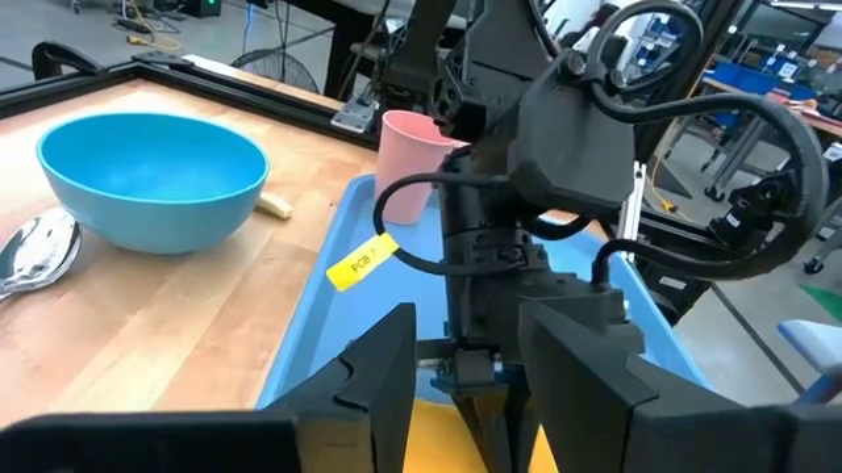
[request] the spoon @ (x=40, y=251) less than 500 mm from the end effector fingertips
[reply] yes
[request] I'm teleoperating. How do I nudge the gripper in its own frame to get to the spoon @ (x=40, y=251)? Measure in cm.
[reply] left by 26.7, down by 4.7 and forward by 16.4
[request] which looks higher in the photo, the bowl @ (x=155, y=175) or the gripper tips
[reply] the bowl @ (x=155, y=175)
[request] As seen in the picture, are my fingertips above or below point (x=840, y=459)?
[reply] above
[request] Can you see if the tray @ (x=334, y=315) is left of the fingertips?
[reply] yes
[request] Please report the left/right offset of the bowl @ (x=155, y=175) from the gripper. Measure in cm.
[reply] left by 25.4
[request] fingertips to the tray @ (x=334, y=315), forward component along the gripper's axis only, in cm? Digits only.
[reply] 20.5
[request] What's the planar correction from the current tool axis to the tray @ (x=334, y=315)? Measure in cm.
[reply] left by 8.3 and down by 11.9
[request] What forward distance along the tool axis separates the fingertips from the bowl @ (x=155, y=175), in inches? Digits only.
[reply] 11.1
